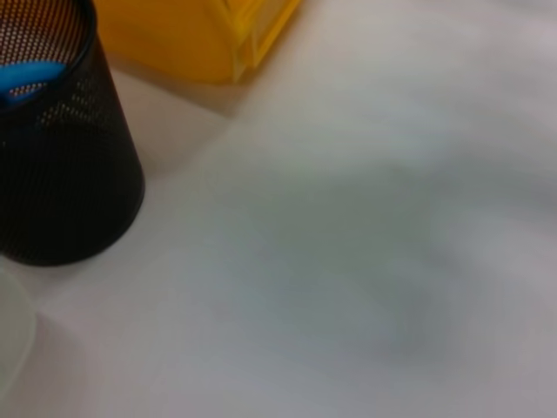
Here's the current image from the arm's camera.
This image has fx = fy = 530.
[request] Depth of the point at (x=56, y=340) from the viewer, in cm? Leave out the unit.
[reply] 23.0
[request] What's the camera's distance to the pen holder, in cm? Leave out the unit.
[reply] 19.2
